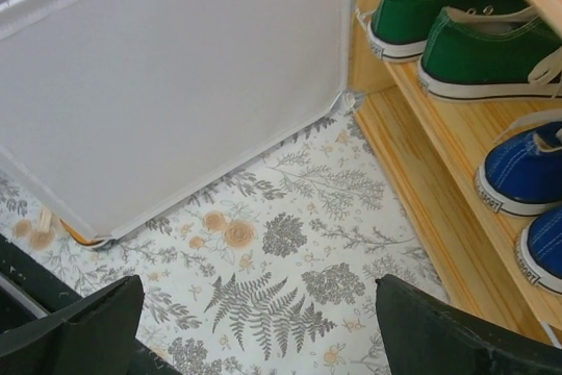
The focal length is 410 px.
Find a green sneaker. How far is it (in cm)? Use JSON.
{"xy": [509, 56], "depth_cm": 35.5}
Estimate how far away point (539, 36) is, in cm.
35.3
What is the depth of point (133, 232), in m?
0.56
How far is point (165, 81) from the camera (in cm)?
38.8
